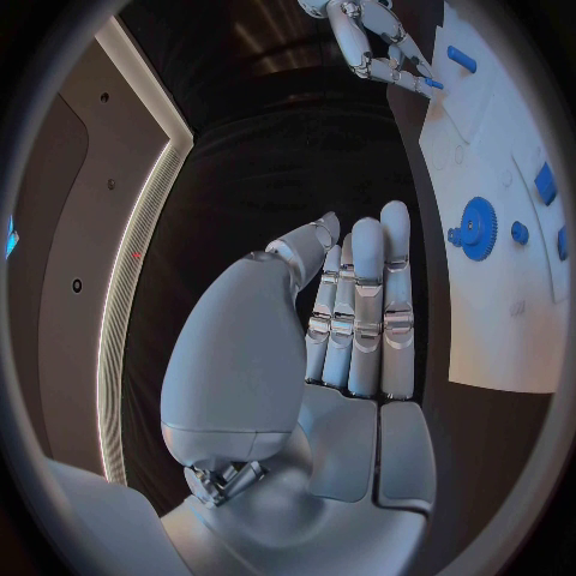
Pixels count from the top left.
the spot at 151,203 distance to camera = 1126mm
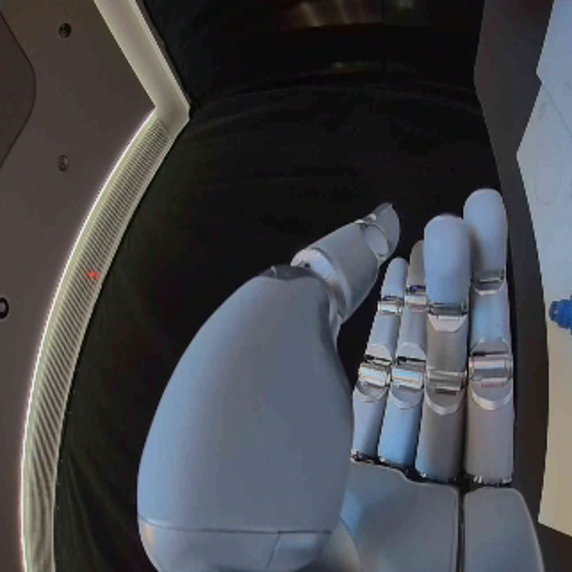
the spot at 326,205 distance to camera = 803mm
